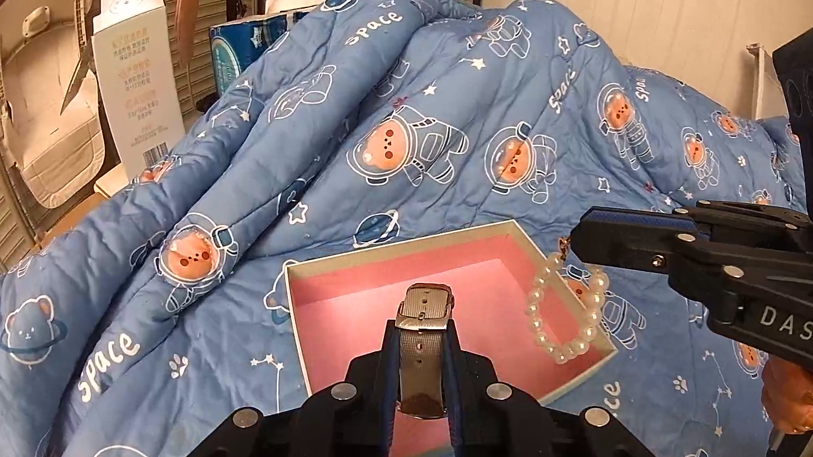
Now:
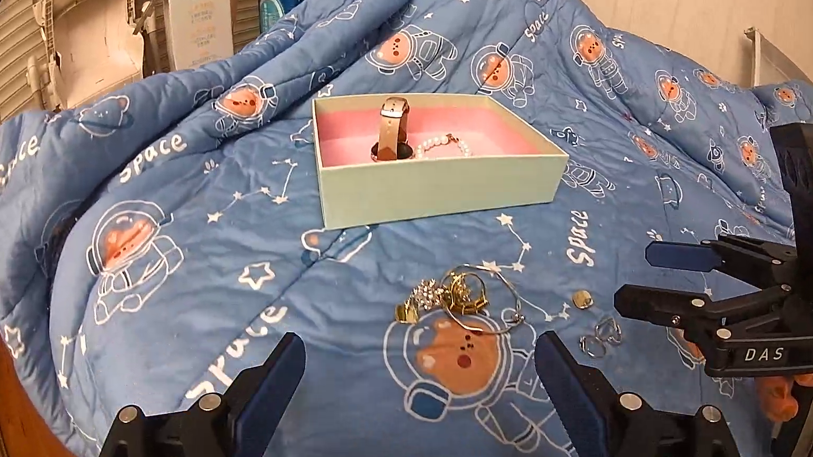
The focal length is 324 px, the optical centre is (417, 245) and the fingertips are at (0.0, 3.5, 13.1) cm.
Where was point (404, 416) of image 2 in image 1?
out of view
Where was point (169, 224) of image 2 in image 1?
out of view
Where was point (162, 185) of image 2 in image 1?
[134, 412]
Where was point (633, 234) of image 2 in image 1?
[661, 393]
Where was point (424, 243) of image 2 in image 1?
out of view
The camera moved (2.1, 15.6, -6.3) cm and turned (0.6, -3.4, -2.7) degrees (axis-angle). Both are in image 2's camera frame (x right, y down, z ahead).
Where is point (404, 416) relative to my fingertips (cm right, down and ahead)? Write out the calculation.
Match in image 1: out of view, so can't triangulate
Depth ≈ 12.7 cm
Right of the camera ≈ -0.6 cm
Down from the camera ≈ 7.4 cm
From the fingertips = (right, down, depth) − fingertips = (-0.6, 7.4, 12.7) − (0.0, 3.5, 13.1) = (-0.6, 3.9, -0.4) cm
Between the fingers? no
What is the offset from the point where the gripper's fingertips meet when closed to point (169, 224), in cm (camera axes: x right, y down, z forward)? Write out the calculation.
Match in image 1: out of view, so can't triangulate
Depth ≈ 18.5 cm
Right of the camera ≈ -18.1 cm
Down from the camera ≈ -1.5 cm
From the fingertips = (right, down, depth) − fingertips = (-18.1, -1.5, 18.5) − (0.0, 3.5, 13.1) = (-18.1, -5.0, 5.4) cm
Between the fingers? no
